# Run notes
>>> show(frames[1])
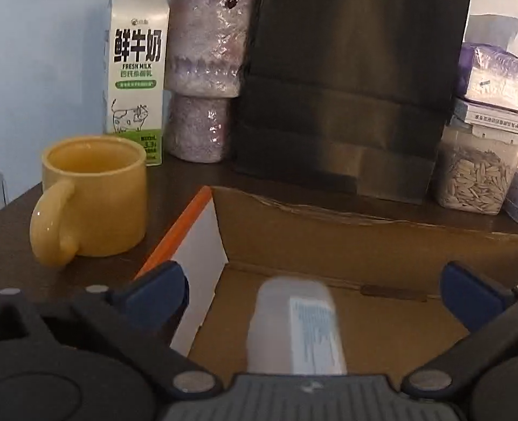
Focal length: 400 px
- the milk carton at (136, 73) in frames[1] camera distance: 45.2 cm
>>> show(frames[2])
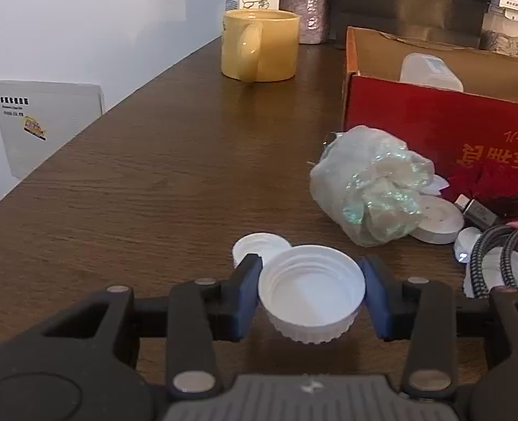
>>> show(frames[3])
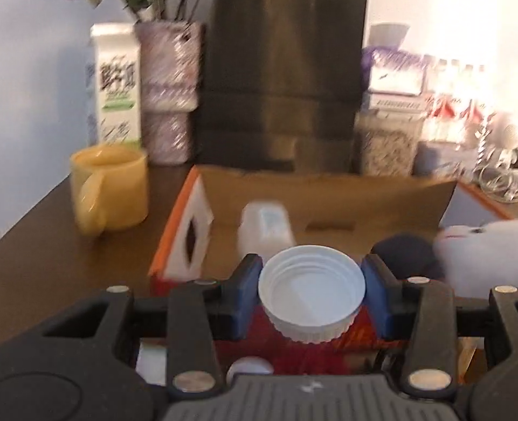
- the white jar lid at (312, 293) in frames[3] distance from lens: 13.0 cm
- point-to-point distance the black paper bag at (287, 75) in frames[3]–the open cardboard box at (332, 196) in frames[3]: 26.3 cm
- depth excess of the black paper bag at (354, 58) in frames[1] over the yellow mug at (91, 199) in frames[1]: 15.9 cm
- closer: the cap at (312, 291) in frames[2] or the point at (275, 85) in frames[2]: the cap at (312, 291) in frames[2]
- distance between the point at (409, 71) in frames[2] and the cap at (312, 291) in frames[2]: 27.6 cm
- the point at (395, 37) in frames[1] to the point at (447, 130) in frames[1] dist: 14.0 cm
